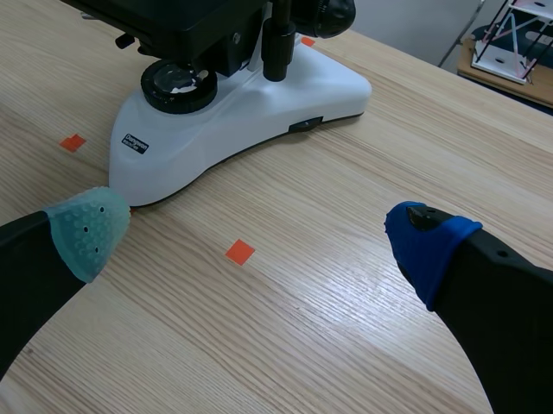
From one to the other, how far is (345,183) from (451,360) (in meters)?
0.187

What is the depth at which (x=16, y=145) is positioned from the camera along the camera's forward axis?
341 mm

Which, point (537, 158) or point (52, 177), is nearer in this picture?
point (52, 177)

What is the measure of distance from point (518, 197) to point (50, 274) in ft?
1.421

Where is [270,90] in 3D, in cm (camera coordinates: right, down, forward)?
(-1.2, -11.2, 33.0)

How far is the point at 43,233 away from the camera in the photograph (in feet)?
0.272

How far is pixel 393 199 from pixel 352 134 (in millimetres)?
95

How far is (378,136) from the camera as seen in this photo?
0.399 meters

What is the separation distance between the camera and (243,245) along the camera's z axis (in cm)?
31.0

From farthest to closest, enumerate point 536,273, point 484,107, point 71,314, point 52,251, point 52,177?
1. point 484,107
2. point 52,177
3. point 71,314
4. point 52,251
5. point 536,273

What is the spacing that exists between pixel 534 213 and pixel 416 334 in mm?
206

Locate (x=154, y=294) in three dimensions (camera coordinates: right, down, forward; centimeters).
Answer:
(-10.6, 7.4, 27.8)

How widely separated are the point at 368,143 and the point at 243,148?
14.7 cm

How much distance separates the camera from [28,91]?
1.252ft

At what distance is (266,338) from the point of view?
0.269 metres

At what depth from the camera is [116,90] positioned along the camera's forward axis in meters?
0.395

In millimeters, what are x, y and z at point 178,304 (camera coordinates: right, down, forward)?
(-85, 81, 276)

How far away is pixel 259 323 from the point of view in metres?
0.275

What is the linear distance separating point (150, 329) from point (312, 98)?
262mm

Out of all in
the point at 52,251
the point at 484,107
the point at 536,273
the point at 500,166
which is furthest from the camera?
the point at 484,107

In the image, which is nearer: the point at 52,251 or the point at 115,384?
the point at 52,251

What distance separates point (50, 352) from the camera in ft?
0.816
